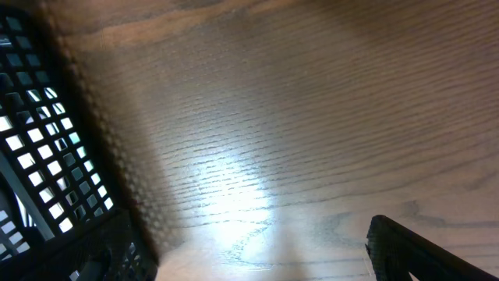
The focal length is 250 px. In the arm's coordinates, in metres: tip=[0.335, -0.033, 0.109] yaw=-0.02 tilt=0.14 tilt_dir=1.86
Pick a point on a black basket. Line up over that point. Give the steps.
Black basket: at (59, 190)
Going straight down, the gripper lands at: (254, 138)
Error right in the picture ~ -0.130 m
Error up in the picture ~ -0.022 m
Picture right, in the arm's axes = (cos(yaw), sin(yaw)) = (cos(-0.02), sin(-0.02)) = (1.000, -0.020)
Picture up, in the arm's axes = (-sin(yaw), cos(yaw)) = (0.020, 1.000)
Move = error right * picture right + error up * picture up = -0.130 * (1.000, -0.020) + (-0.022) * (0.020, 1.000) = (-0.130, -0.019) m
Target = tip + move = (0.335, -0.033) + (-0.130, -0.019) = (0.205, -0.052) m
Distance to move = sqrt((-0.130)**2 + (-0.019)**2) = 0.131 m
Lined up already (within 0.02 m)? 0.131 >= 0.02, so no
